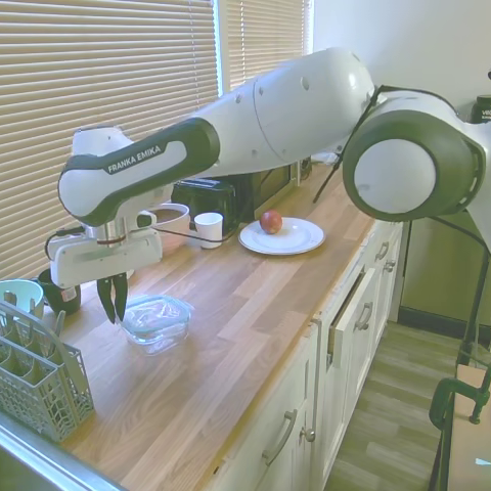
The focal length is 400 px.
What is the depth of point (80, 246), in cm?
67.3
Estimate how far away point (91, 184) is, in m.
0.520
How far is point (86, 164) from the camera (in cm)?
52.3
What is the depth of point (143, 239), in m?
0.748
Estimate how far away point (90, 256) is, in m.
0.692
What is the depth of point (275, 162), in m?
0.482
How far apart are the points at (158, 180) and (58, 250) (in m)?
0.266
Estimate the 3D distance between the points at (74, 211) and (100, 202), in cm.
4.7
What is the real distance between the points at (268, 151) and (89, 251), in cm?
37.9
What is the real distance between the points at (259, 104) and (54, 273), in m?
0.433
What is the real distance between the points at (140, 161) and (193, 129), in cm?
8.0
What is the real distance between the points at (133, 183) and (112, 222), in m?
0.188
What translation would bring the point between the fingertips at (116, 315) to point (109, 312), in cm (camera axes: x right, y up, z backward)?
-0.7, 0.8, 1.6
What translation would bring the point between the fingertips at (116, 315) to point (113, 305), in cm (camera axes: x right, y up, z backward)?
0.0, 2.3, 2.2
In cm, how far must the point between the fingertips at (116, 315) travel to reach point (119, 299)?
3.9
